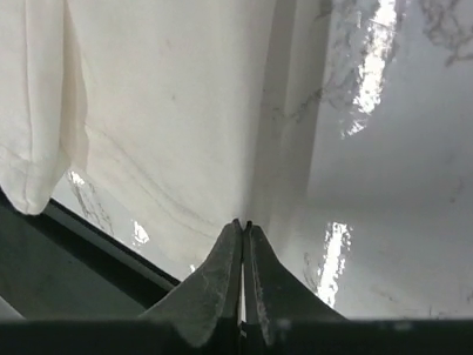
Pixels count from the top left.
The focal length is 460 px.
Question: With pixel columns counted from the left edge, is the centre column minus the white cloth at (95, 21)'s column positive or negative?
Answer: positive

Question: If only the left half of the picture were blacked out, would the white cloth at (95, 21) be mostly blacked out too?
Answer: yes

